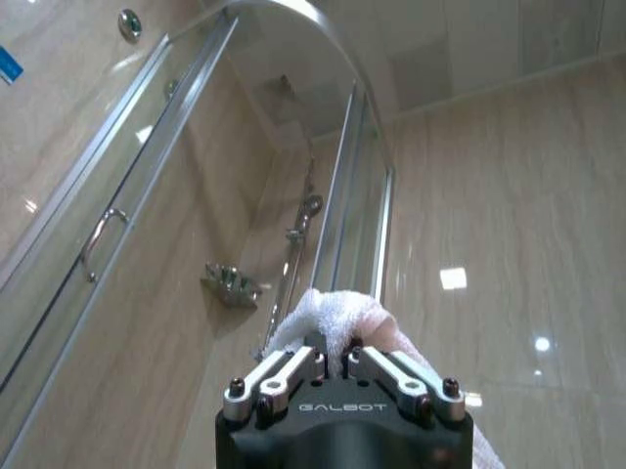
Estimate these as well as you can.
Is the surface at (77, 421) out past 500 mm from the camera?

Yes.

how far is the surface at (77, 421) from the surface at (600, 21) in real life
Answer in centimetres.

About 242.1 cm apart.

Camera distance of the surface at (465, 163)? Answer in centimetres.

155.6 cm or so.

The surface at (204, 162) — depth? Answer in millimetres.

Looks like 1699 mm.

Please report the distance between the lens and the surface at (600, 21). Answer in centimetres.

Somewhere near 140.4 cm.

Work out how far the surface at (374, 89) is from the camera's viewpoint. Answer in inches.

Looks like 70.7 in.

